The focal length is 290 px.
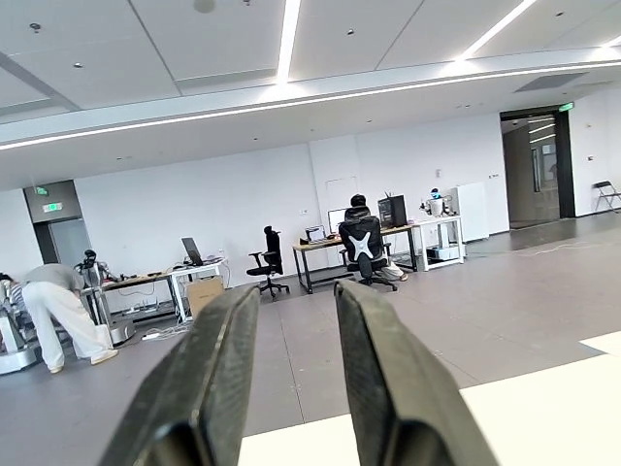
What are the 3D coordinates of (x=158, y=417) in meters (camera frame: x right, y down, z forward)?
(-0.033, 0.035, 0.066)

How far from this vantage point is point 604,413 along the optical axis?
31.1 cm

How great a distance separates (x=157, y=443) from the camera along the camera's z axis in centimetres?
6.2

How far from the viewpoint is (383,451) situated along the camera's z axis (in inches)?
2.22

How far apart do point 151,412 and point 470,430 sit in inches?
2.59

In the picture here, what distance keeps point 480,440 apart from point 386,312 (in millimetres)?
31

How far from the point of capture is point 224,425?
7.2 cm

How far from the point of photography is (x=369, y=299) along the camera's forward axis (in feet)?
0.26

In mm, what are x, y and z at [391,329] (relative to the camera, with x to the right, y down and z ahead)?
(20, 16, 68)

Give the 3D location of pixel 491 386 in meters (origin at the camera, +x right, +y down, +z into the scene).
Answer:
(0.241, 0.165, 0.382)

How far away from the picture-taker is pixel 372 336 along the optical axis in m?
0.07

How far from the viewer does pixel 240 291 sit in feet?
0.28

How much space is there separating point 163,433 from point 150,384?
0.01m

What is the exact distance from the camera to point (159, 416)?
0.216ft

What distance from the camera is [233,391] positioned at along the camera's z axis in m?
0.07
